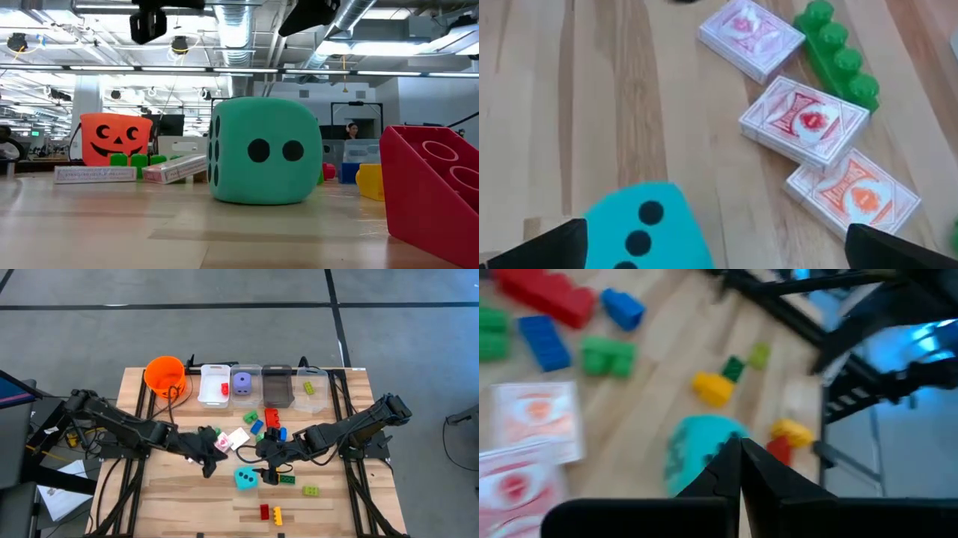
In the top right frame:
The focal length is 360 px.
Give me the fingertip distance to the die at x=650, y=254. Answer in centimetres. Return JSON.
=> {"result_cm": 12.7}
